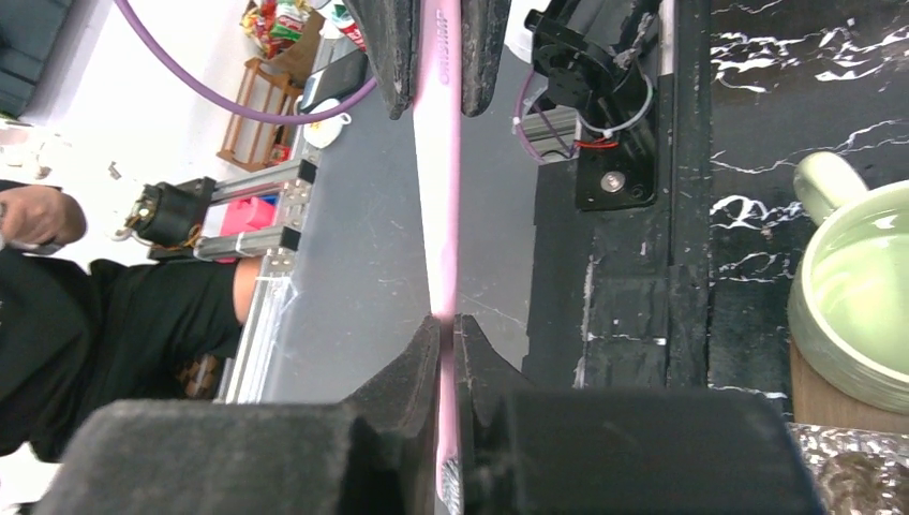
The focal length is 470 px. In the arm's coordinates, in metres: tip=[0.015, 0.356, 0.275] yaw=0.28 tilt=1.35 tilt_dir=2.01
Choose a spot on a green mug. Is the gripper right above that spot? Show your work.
Green mug: pixel (850, 284)
Spot straight below the gripper: (640, 402)
Offset right in the image ≈ 0.138 m
Offset up in the image ≈ 0.050 m
Image right, in the arm's axes = (cos(yaw), sin(yaw)) = (cos(0.28), sin(0.28)) = (0.961, 0.276)
Image up, in the arm's axes = (-sin(yaw), cos(yaw)) = (-0.276, 0.961)
Move = offset right × image right + offset up × image up = 0.138 × (0.961, 0.276) + 0.050 × (-0.276, 0.961) = (0.119, 0.086) m
Goal = tip + move = (0.015, 0.356) + (0.119, 0.086) = (0.134, 0.442) m
Length of the move = √(0.119² + 0.086²) = 0.147 m
Lined up (within 0.02 m)? 0.147 ≥ 0.02, so no
